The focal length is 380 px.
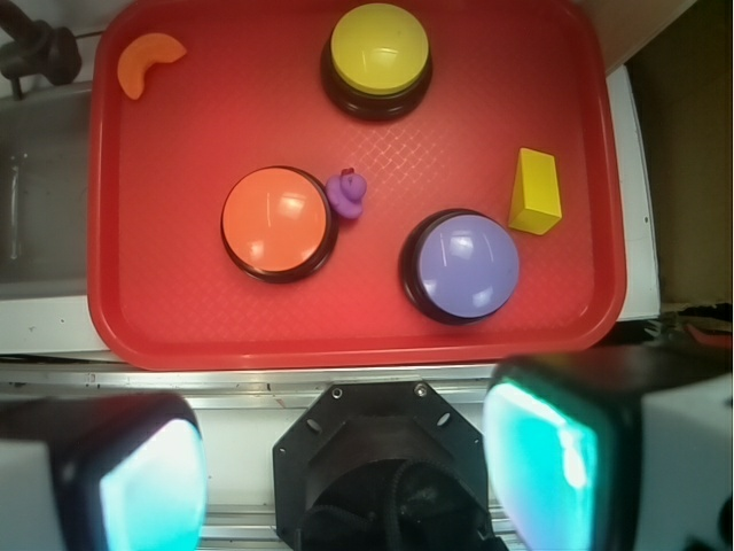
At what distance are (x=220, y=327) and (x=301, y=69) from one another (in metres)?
0.212

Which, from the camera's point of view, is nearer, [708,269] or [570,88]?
[708,269]

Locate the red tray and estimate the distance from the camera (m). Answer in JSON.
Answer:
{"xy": [208, 321], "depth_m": 0.283}

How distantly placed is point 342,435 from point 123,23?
35.7cm

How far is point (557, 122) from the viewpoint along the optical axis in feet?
0.993

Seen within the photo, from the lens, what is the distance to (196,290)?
0.284 m

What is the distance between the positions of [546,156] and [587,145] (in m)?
0.043

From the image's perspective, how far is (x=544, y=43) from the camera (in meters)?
0.307

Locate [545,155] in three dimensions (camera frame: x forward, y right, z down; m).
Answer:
(0.294, 0.157, -0.100)

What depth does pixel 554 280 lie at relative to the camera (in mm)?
294

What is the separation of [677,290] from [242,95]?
388 millimetres

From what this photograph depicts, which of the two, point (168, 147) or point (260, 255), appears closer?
point (260, 255)

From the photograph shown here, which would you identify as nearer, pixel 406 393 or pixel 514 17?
pixel 406 393

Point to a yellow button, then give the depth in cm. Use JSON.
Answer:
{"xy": [379, 57], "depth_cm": 26.3}

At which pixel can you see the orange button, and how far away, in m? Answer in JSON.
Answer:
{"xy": [279, 224], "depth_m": 0.255}

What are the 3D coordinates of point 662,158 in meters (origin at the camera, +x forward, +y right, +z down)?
(0.295, 0.263, -0.102)

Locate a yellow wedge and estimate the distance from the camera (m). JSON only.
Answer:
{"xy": [536, 191], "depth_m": 0.280}

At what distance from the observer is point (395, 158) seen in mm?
294

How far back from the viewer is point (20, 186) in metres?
0.287

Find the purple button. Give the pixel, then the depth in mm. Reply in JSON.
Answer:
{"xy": [461, 264], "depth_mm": 258}

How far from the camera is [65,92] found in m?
0.290

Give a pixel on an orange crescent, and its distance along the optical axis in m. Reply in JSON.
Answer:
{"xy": [148, 60], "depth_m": 0.281}

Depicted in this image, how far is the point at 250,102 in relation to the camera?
29.3 cm
